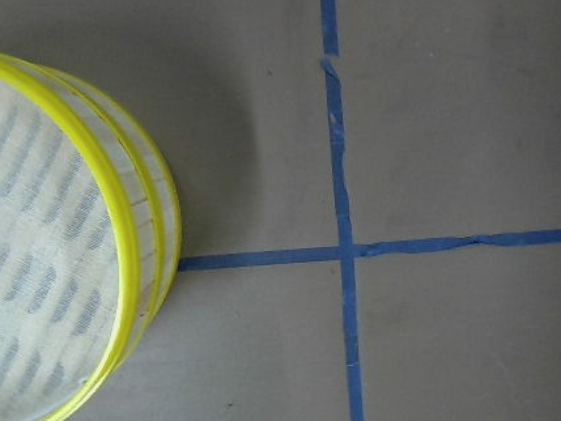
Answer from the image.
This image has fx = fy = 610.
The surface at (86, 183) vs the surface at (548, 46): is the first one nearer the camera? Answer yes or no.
Yes
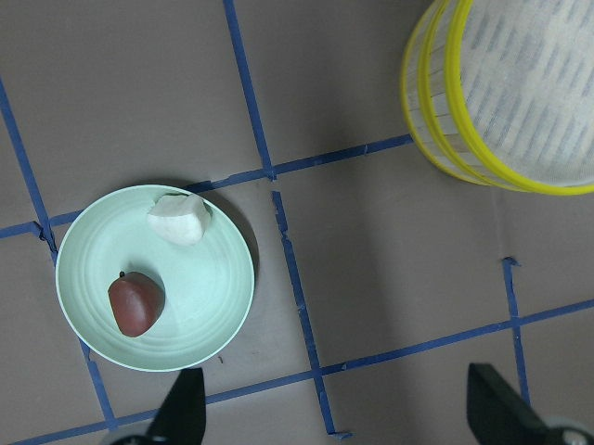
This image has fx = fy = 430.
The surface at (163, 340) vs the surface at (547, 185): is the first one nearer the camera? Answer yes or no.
No
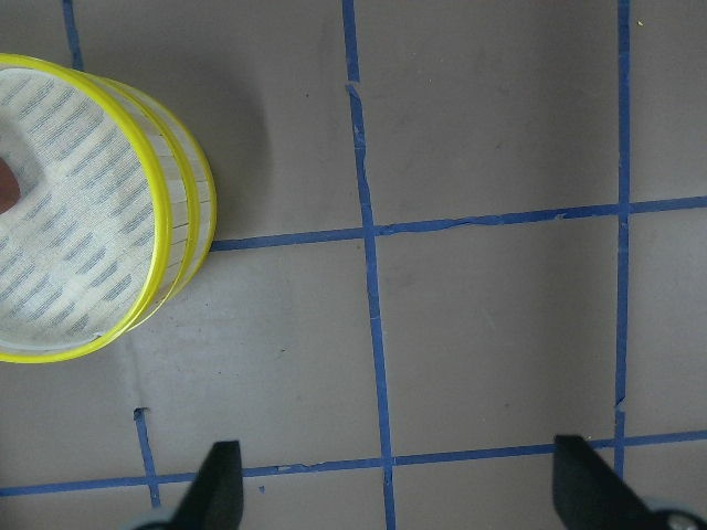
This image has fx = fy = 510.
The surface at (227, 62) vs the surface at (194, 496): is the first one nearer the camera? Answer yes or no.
No
